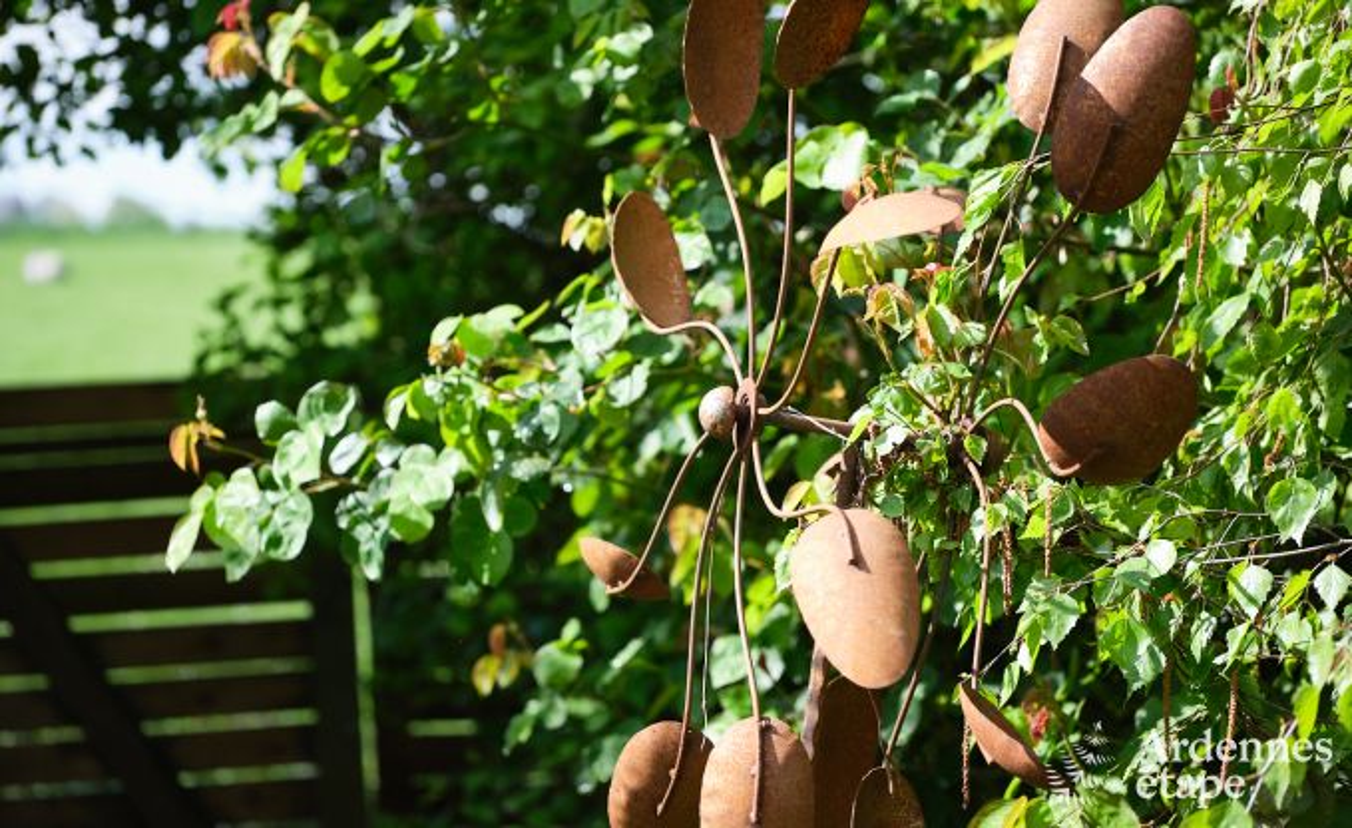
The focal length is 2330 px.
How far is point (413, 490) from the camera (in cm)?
192.1
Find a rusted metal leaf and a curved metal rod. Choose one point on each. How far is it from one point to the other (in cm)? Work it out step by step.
Rusted metal leaf: at (859, 596), depth ≈ 133.0 cm
Curved metal rod: at (693, 623), depth ≈ 149.6 cm
Difference in the image plane ≈ 9.8 cm
Depth difference = 149.6 − 133.0 = 16.6 cm
Distance = √(difference in the image plane² + depth difference²) = √(9.8² + 16.6²) = 19.3 cm
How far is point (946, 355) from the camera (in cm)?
158.6
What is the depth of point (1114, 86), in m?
1.37
